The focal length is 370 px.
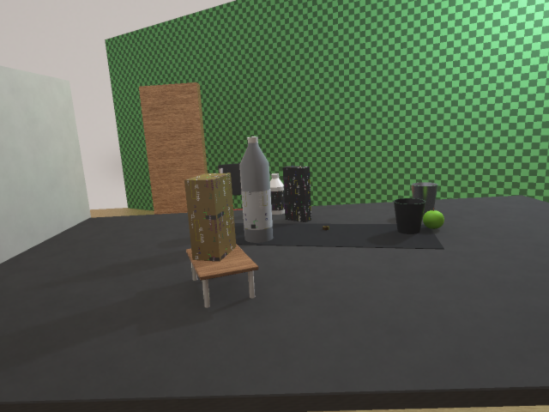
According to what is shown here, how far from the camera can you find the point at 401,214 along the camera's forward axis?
1125mm

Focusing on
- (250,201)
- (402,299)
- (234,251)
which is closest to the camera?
(402,299)

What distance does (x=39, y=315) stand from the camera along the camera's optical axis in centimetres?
73.1

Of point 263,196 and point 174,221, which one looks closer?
point 263,196

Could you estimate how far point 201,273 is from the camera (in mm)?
721

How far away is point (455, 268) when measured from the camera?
87.4 centimetres

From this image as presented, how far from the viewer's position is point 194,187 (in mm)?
757

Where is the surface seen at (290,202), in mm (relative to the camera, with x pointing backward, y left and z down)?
(-1356, -57, -14)

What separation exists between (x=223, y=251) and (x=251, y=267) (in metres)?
0.088

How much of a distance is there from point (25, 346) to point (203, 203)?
0.398m

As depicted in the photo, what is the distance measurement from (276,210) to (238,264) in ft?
2.367

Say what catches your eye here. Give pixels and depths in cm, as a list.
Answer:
- cup (409,215): 111.4 cm
- bottle (277,195): 145.5 cm

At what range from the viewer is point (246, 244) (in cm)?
111.5

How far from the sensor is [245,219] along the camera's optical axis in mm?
1125

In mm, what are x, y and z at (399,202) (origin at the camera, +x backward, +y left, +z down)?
(-1182, -387, -12)

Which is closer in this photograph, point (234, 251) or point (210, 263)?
point (210, 263)

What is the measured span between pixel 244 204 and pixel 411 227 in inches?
19.69

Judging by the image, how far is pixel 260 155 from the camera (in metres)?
1.089
